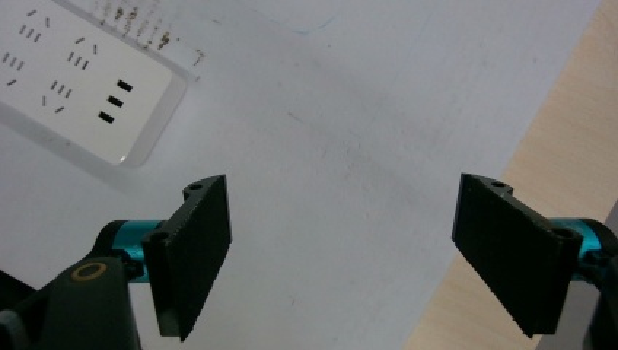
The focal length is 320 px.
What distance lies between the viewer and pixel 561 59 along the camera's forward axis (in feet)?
0.897

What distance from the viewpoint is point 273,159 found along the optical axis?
0.269m

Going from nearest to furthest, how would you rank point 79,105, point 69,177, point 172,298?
point 172,298, point 79,105, point 69,177

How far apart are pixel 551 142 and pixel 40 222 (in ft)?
1.488

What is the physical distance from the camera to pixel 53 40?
0.787 feet

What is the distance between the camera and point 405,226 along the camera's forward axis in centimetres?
27.0

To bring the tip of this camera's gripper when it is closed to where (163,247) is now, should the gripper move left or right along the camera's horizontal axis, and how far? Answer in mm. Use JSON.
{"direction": "left", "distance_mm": 39}

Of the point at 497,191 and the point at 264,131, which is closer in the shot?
the point at 497,191

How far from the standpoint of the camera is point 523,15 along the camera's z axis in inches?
10.77

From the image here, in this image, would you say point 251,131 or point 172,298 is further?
point 251,131

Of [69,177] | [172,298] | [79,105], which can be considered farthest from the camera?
[69,177]

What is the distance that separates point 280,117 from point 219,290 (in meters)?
0.156

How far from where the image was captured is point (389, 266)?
269 millimetres

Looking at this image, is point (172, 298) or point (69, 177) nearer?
point (172, 298)

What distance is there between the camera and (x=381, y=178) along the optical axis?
270 millimetres

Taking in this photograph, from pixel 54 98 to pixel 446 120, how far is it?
1.029 ft

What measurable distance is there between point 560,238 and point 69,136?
0.966ft

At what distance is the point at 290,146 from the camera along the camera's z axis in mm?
269

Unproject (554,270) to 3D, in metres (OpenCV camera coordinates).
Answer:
(0.052, 0.020, 0.067)

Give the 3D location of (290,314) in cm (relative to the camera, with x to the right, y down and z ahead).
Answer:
(-1.5, 11.9, 26.8)

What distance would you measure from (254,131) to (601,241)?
0.762 feet

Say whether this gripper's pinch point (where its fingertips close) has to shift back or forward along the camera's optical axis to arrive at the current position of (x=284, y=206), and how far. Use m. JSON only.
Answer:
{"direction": "forward", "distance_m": 0.157}

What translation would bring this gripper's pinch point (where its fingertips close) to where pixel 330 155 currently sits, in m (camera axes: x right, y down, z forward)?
(0.010, -0.023, 0.157)

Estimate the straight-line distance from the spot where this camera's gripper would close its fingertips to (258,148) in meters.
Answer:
0.167

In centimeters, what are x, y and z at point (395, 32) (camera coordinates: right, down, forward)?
(7.5, -12.2, 27.2)

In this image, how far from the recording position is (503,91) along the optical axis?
0.272 m

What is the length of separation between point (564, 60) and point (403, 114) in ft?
0.492
